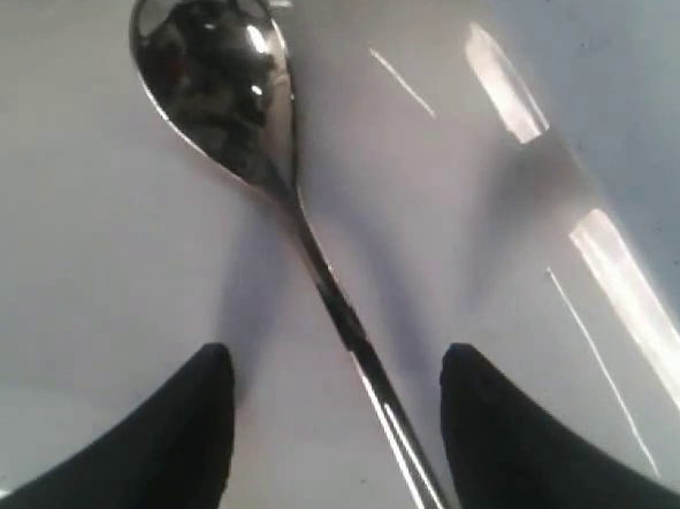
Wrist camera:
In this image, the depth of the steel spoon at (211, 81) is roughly 11.1 cm.
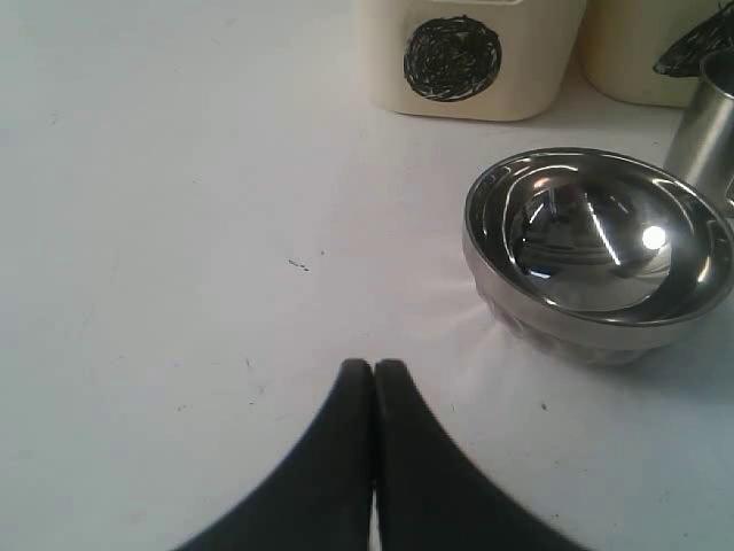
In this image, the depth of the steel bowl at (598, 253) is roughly 27.5 cm.
